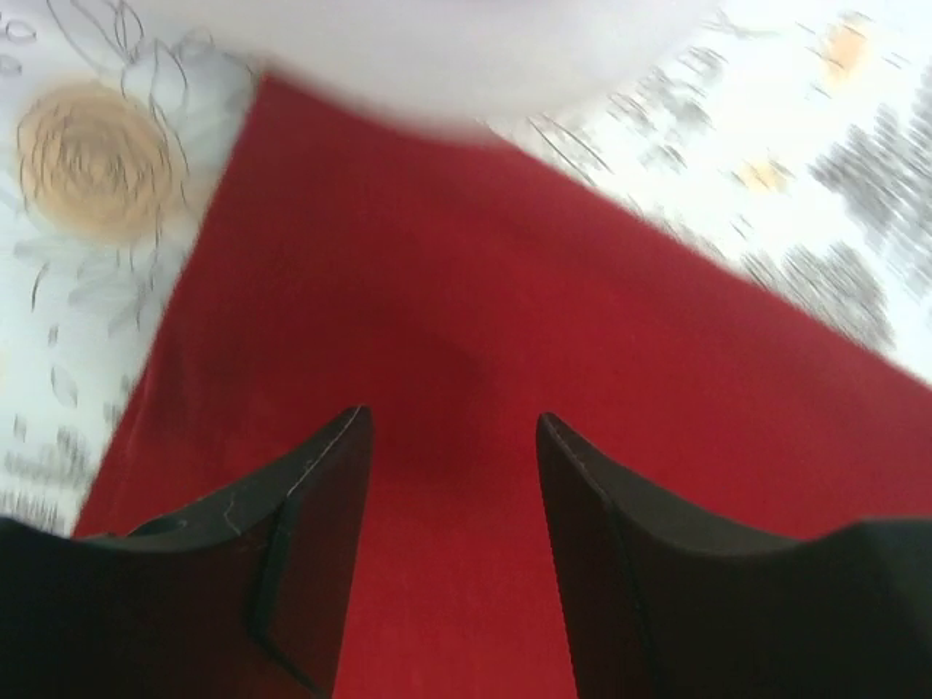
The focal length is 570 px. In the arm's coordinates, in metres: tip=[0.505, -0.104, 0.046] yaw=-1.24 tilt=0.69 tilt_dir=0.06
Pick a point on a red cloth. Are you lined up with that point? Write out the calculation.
Red cloth: pixel (441, 284)
Where the gripper would land if it went straight down: (430, 393)
Error right in the image: about 0.003 m
Error up in the image: about 0.034 m
Image right, in the arm's axes = (cos(yaw), sin(yaw)) = (cos(-1.24), sin(-1.24)) = (0.325, -0.946)
Image up, in the arm's axes = (-sin(yaw), cos(yaw)) = (0.946, 0.325)
Move = error right * image right + error up * image up = 0.003 * (0.325, -0.946) + 0.034 * (0.946, 0.325) = (0.033, 0.008) m
Goal = tip + move = (0.505, -0.104) + (0.033, 0.008) = (0.538, -0.096) m
Length of the move = sqrt(0.033^2 + 0.008^2) = 0.034 m
Lined up (within 0.02 m)? 0.034 >= 0.02, so no
